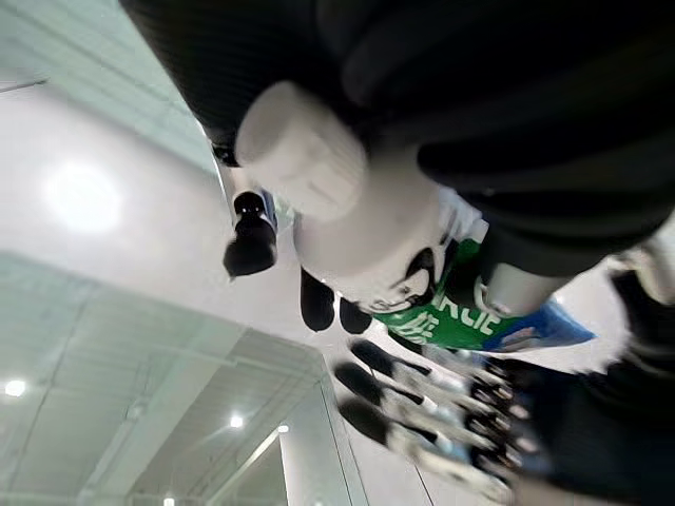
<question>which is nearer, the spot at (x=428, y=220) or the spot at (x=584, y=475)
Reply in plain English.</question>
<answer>Between the spot at (x=428, y=220) and the spot at (x=584, y=475), the one closer to the camera is the spot at (x=428, y=220).</answer>
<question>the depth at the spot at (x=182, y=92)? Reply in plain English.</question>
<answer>Measured from the camera, the spot at (x=182, y=92) is 7.7 cm away.</answer>
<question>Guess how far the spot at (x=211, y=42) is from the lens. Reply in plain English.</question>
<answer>The camera is separated from the spot at (x=211, y=42) by 5.8 cm.</answer>
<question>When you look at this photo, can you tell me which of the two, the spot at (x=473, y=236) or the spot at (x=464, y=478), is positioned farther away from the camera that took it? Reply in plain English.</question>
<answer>Between the spot at (x=473, y=236) and the spot at (x=464, y=478), the more distant from the lens is the spot at (x=464, y=478).</answer>
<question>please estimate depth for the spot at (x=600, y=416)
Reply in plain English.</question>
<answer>Looking through the camera, the spot at (x=600, y=416) is about 15.0 cm away.</answer>
